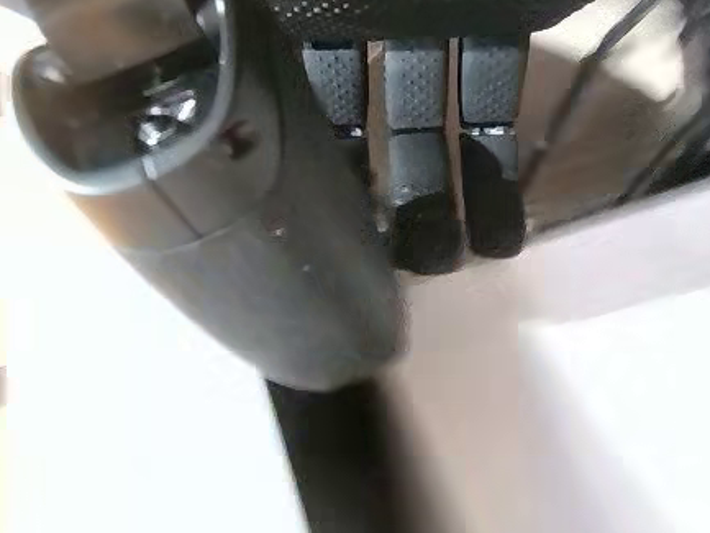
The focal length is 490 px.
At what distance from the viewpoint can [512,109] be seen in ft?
0.41

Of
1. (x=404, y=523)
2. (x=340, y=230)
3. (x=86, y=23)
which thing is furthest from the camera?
(x=404, y=523)

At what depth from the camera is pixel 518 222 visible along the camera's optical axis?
0.12m

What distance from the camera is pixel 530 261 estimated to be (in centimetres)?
13.6

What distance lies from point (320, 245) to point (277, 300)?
0.036 feet

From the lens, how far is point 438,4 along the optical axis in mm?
74

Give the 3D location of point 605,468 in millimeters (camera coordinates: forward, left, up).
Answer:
(126, -62, -49)

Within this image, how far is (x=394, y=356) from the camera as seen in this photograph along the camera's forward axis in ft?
0.32

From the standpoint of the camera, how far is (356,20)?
76mm

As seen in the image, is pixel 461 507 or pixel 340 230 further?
pixel 461 507

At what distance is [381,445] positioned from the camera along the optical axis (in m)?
0.12

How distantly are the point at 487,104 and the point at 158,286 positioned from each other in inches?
3.71

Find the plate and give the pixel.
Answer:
(620, 97)

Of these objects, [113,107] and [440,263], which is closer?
[113,107]

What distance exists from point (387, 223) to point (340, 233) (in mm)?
53

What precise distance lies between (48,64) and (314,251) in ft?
0.12

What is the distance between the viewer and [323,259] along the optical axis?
6.8 cm

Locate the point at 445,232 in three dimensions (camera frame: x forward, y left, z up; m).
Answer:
(0.123, -0.022, 0.009)
